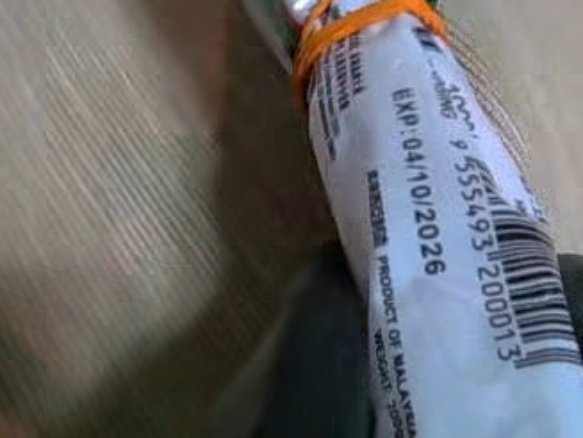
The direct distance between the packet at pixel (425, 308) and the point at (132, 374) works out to 7 cm.
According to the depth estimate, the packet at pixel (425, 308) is 7 cm from the camera.
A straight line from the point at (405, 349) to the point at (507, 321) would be 1 cm long.
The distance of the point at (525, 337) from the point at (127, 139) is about 11 cm.
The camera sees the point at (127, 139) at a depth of 15 cm.
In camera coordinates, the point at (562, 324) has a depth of 7 cm.
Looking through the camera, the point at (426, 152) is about 8 cm away.
